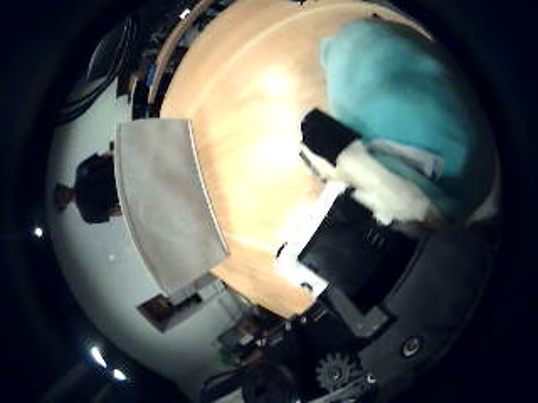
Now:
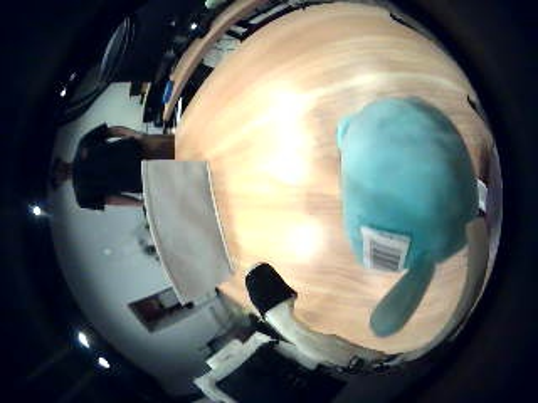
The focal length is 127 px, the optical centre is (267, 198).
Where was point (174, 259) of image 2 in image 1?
[146, 232]
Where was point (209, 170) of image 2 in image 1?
[190, 128]
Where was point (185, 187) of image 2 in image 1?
[161, 144]
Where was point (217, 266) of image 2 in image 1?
[206, 243]
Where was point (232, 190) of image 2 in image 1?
[215, 135]
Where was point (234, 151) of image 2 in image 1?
[215, 90]
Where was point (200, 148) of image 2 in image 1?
[181, 107]
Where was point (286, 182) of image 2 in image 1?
[282, 89]
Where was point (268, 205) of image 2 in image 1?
[260, 131]
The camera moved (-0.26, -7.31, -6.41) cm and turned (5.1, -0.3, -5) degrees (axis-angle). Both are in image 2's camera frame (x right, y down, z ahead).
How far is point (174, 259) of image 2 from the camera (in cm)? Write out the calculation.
In image 1: (146, 232)
Lens distortion: too large to triangulate
Depth by eye ≈ 20.5 cm
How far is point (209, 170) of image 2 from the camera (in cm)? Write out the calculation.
In image 1: (190, 128)
Lens distortion: too large to triangulate
Depth by eye ≈ 29.8 cm
